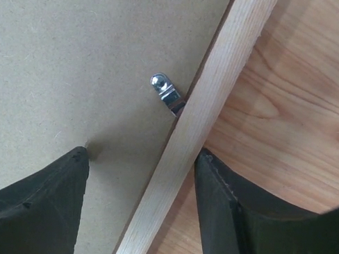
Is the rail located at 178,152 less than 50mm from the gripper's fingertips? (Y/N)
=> Y
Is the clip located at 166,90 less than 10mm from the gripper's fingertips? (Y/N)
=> N
